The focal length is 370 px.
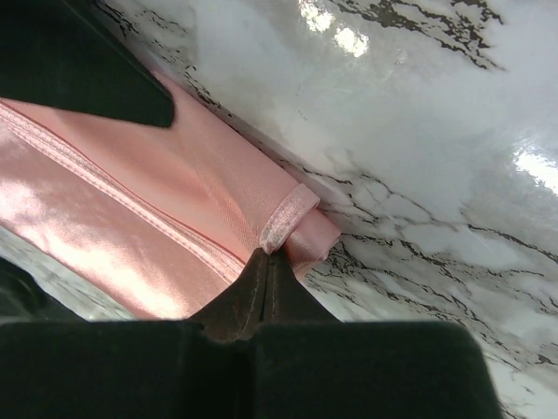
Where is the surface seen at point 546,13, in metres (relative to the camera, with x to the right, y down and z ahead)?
(0.052, -0.038, 0.070)

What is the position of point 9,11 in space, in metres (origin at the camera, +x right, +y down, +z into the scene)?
(-0.077, -0.056, 0.105)

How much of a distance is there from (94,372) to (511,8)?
9.2 cm

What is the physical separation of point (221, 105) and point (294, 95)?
0.028 meters

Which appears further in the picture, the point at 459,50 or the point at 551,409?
the point at 551,409

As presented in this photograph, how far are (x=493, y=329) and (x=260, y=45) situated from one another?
0.400ft

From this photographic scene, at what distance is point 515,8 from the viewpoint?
7.1 centimetres

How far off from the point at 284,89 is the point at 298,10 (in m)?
0.022

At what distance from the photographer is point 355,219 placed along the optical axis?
124 millimetres

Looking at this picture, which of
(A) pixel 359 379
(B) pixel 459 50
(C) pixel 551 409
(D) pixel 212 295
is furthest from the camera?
(D) pixel 212 295

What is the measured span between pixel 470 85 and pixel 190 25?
7.8cm

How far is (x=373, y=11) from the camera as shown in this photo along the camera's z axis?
83 mm

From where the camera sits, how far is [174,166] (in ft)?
0.457

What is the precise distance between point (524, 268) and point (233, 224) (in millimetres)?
96

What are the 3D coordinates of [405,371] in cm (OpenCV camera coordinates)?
(1.1, 1.4, 3.1)

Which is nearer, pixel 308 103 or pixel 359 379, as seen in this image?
pixel 359 379

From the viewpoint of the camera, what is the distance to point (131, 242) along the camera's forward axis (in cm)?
19.7

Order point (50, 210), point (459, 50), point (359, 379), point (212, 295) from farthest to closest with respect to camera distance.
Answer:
point (50, 210)
point (212, 295)
point (459, 50)
point (359, 379)

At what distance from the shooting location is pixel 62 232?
8.79 inches

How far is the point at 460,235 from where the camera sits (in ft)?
0.358

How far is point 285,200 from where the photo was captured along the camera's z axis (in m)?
0.119

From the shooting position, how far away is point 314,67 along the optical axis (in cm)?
9.8
